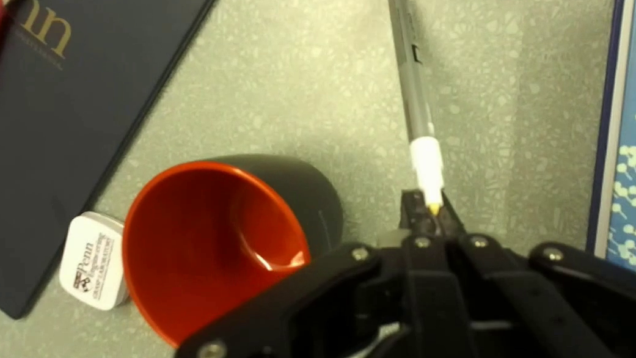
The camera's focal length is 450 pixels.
[request] Relative to the camera, is the spot at pixel (235, 210) nearer than the spot at pixel (313, 204)? Return a boolean.
[reply] False
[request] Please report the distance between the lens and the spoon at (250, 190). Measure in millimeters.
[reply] No spoon visible
[request] Work out how far the spot at pixel (391, 171) is from the mug cup at (210, 250). Measure in millimeters.
[reply] About 110 millimetres
